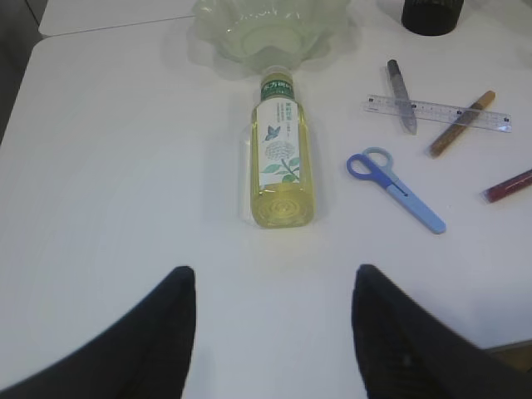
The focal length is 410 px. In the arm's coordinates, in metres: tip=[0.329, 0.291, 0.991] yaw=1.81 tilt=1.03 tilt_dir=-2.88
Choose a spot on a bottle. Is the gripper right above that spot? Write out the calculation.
Bottle: at (281, 153)
Going straight down, the gripper lands: below the image
Error right in the image ~ 0.003 m
Error up in the image ~ 0.215 m
Image right, in the arm's axes = (cos(yaw), sin(yaw)) = (cos(1.81), sin(1.81)) = (-0.237, 0.972)
Image up, in the arm's axes = (-sin(yaw), cos(yaw)) = (-0.972, -0.237)
Move = error right * image right + error up * image up = 0.003 * (-0.237, 0.972) + 0.215 * (-0.972, -0.237) = (-0.210, -0.048) m
New position = tip + move = (0.329, 0.291) + (-0.210, -0.048) = (0.119, 0.243) m
Length of the move = sqrt((-0.210)**2 + (-0.048)**2) = 0.215 m
Lined up (within 0.02 m)? 0.215 >= 0.02, so no
